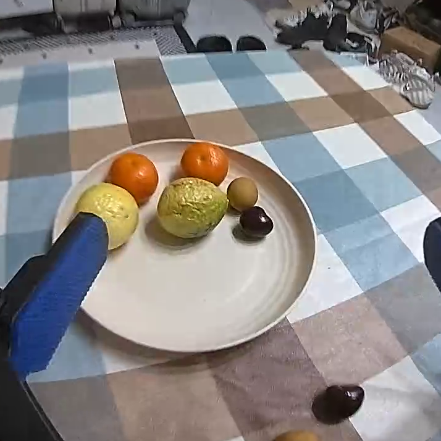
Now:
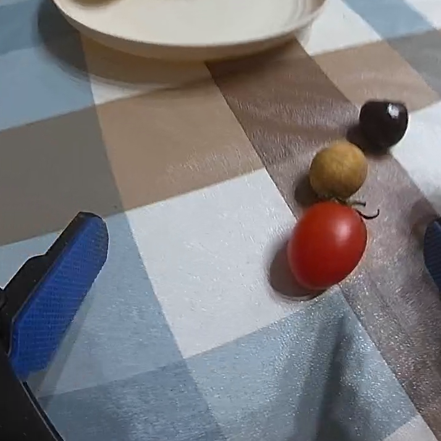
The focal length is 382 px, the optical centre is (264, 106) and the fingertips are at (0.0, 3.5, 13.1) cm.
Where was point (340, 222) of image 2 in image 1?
out of view
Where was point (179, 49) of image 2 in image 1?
[171, 348]
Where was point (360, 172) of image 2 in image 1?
out of view
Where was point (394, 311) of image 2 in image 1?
out of view
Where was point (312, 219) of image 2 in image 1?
out of view
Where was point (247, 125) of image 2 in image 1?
[230, 400]
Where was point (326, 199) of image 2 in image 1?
out of view
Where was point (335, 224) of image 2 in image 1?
out of view
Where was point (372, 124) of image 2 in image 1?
[333, 405]
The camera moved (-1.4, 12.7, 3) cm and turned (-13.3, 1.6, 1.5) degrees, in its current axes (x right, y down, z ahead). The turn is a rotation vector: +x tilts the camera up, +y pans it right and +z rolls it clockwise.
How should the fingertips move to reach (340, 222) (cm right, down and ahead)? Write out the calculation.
In image 1: out of view, so can't triangulate
Depth by eye ≈ 13.1 cm
Right of the camera ≈ 2.7 cm
Down from the camera ≈ 4.2 cm
From the fingertips = (right, down, depth) - fingertips = (2.7, 4.2, 13.1) - (0.0, 3.5, 13.1) = (2.7, 0.7, 0.0) cm
If I closed now, would that point be between the fingertips? maybe
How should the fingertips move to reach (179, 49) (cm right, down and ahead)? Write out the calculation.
In image 1: (171, 348)
Lens distortion: too large to triangulate
Depth by eye ≈ 18.4 cm
Right of the camera = (x - centre x) * depth / focal length = (179 - 264) * 18.4 / 382 = -4.1 cm
Down from the camera = (y - centre y) * depth / focal length = (49 - 106) * 18.4 / 382 = -2.7 cm
From the fingertips = (right, down, depth) - fingertips = (-4.1, -2.7, 18.4) - (0.0, 3.5, 13.1) = (-4.1, -6.2, 5.3) cm
If I closed now, would that point be between the fingertips? no
